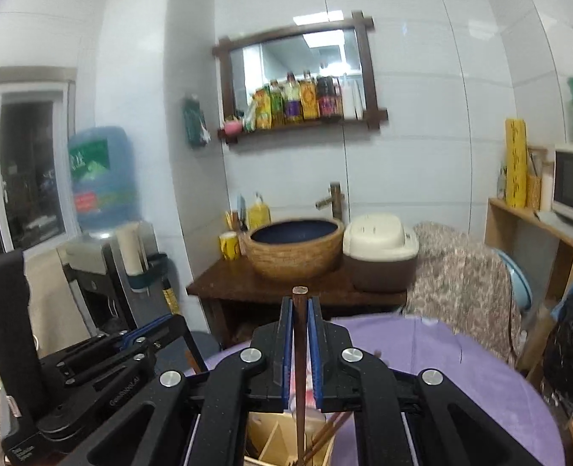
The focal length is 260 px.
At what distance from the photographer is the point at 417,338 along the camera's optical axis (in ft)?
1.596

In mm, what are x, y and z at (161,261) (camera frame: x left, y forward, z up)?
(477, 908, -105)

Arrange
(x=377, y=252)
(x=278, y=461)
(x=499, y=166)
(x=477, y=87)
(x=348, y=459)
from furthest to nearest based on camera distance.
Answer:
1. (x=499, y=166)
2. (x=477, y=87)
3. (x=377, y=252)
4. (x=348, y=459)
5. (x=278, y=461)

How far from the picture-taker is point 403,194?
3.474 ft

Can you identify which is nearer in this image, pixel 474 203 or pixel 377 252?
pixel 377 252

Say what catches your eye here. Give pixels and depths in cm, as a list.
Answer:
- brown wooden chopstick [300, 299]: 11.5 cm

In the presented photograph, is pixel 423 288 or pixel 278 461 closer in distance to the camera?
pixel 278 461

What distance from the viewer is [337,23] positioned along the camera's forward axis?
857 mm

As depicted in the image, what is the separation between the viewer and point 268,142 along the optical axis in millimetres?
1154

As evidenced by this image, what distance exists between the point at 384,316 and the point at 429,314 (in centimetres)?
22.2

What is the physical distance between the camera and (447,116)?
0.893m

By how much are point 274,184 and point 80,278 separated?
3.213 feet

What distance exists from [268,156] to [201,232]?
45.9 centimetres

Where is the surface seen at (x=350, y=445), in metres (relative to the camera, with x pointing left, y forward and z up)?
(-0.094, 0.295, -0.330)

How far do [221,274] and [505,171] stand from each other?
1.315m

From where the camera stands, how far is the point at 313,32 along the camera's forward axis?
0.909 m

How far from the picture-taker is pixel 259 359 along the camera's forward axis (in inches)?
2.88

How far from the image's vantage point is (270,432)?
0.844ft
